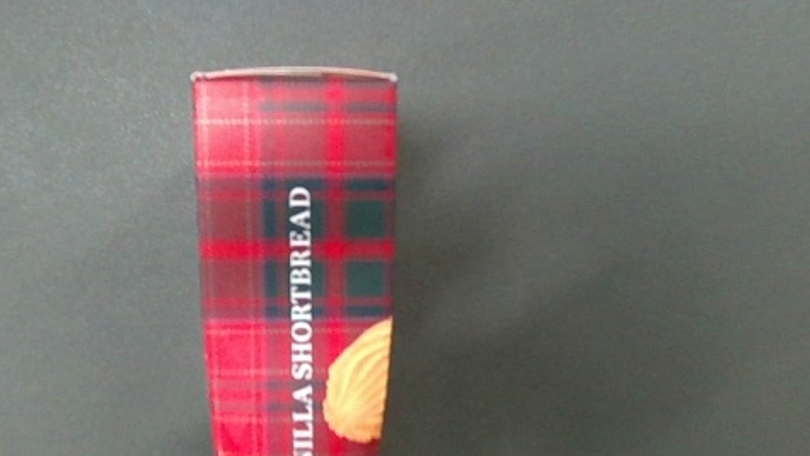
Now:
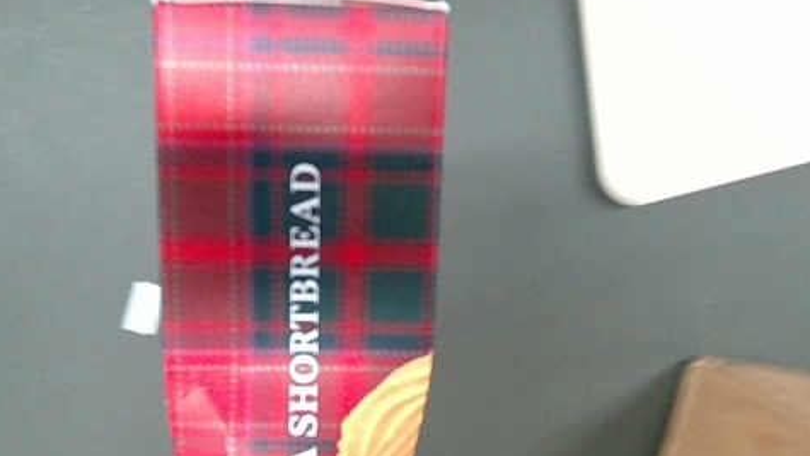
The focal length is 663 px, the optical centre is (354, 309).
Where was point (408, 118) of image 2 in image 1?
moved
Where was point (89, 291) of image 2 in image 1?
[179, 386]
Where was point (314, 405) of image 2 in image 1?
moved
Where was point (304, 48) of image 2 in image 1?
moved
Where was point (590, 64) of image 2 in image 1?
out of view
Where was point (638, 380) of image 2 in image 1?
out of view
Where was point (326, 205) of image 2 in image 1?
moved
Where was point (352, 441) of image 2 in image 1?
moved
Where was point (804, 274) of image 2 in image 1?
out of view
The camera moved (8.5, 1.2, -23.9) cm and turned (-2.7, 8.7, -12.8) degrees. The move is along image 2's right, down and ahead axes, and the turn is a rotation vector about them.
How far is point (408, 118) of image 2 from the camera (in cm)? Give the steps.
Match in image 1: it moved, so can't triangulate
Estimated depth ≈ 9.0 cm
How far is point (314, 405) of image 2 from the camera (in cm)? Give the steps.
Match in image 1: it moved, so can't triangulate
Estimated depth ≈ 9.6 cm
